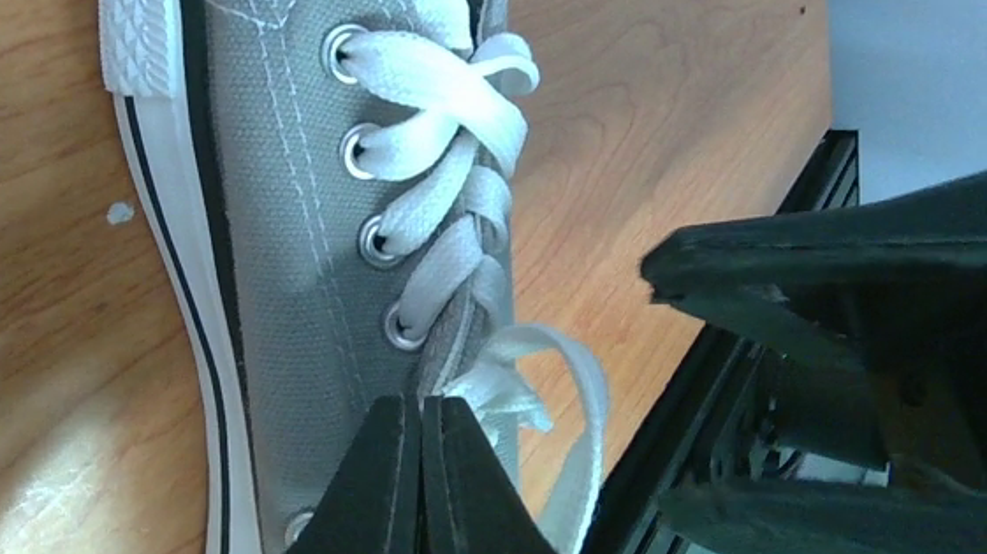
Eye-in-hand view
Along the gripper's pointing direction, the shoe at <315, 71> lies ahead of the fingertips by 33 mm.
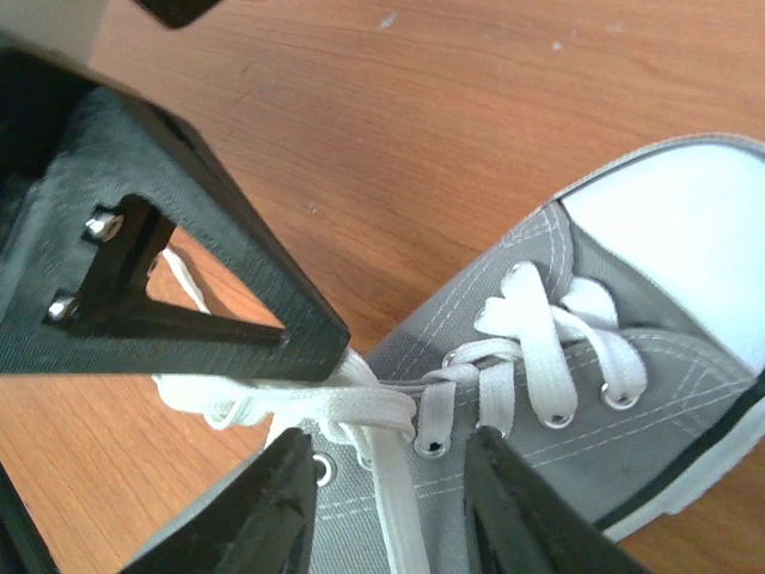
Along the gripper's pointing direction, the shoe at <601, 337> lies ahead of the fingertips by 26 mm.
